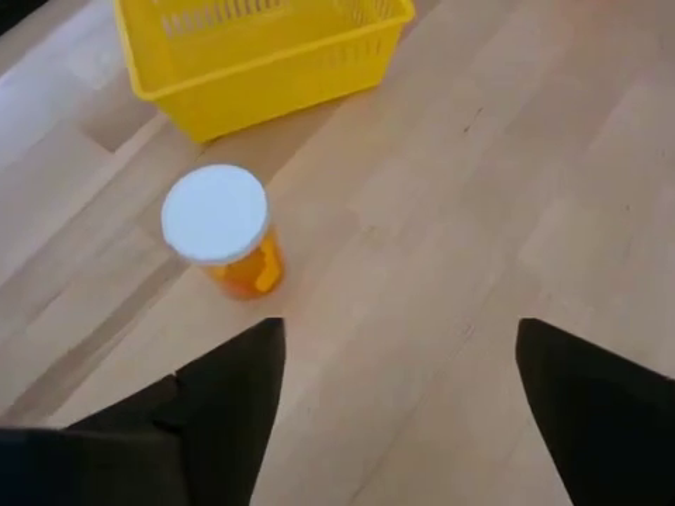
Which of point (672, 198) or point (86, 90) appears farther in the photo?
point (86, 90)

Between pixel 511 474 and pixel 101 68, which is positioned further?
pixel 101 68

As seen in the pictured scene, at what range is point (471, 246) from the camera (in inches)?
9.72

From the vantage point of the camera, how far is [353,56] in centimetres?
25.0

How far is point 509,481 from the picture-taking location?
202 mm

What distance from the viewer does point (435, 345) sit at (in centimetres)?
22.7

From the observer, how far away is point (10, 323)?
0.796ft

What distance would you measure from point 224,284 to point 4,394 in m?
0.128

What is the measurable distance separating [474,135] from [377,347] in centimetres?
14.2

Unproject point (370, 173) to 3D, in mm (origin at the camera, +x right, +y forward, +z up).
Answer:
(20, 268, 47)

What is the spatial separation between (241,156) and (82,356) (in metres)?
0.140

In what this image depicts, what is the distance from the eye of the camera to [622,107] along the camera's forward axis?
0.912ft

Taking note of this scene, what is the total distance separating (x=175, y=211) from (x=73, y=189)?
5.04 inches

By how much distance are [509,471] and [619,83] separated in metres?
0.245

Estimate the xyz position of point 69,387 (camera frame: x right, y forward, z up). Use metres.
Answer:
(-0.134, 0.228, -0.067)

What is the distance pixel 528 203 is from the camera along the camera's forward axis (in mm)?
256

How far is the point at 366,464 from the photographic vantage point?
0.683 ft

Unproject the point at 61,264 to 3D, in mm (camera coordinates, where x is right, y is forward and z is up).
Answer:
(-154, 255, -7)

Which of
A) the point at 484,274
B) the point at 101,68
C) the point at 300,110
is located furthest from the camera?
the point at 101,68

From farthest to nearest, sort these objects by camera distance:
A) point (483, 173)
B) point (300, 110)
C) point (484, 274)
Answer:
point (300, 110)
point (483, 173)
point (484, 274)

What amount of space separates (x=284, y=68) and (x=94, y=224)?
5.51 inches

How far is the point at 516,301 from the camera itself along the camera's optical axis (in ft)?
0.768

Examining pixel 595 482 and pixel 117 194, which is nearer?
pixel 595 482
